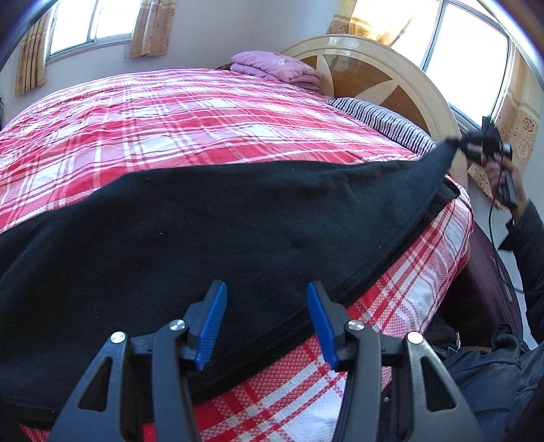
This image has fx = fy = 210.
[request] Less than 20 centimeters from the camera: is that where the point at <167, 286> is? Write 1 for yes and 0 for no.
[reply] 1
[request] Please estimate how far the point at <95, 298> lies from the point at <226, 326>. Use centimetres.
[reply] Somewhere around 8.1 centimeters.
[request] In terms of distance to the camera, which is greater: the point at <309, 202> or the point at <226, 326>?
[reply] The point at <309, 202>, I'd say.
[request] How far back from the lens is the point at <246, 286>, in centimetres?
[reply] I'd say 12.3 centimeters.
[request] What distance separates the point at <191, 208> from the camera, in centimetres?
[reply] Close to 14.4 centimeters.
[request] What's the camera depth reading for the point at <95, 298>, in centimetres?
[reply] I'd say 8.6 centimeters.
